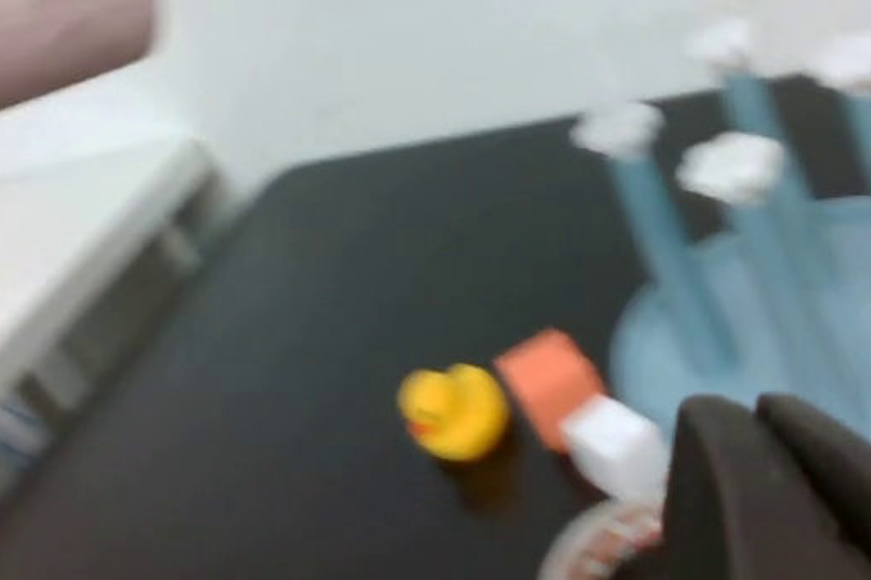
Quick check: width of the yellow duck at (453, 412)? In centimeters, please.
5.1

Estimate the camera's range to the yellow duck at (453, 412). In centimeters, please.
49.4

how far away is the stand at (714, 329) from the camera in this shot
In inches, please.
17.9

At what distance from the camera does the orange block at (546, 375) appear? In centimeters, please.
46.9

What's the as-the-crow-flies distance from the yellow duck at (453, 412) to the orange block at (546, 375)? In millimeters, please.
52

